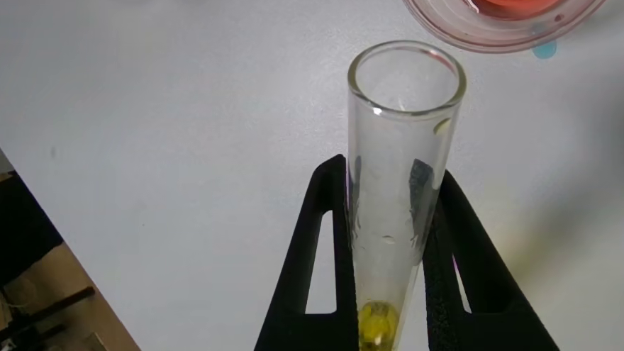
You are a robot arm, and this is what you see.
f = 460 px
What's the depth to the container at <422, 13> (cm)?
About 18.5 centimetres.

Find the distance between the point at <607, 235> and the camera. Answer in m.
About 0.204 metres.

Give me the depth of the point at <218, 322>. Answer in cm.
About 36.0 centimetres.

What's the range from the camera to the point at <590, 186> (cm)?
About 20.3 centimetres.

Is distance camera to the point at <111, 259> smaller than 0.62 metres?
Yes.

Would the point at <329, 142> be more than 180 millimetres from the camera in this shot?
Yes.

